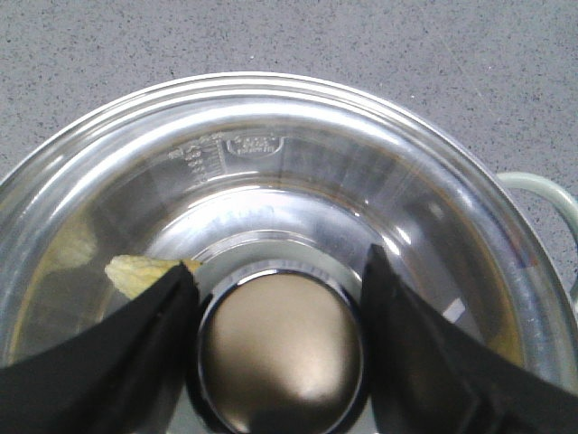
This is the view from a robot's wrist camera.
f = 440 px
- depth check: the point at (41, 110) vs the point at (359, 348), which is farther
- The point at (41, 110)
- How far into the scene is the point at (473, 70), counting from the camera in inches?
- ~14.7 inches
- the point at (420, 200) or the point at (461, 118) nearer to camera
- The point at (420, 200)
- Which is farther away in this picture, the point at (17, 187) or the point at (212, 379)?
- The point at (17, 187)
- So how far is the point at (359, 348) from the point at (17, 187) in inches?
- ~5.7 inches
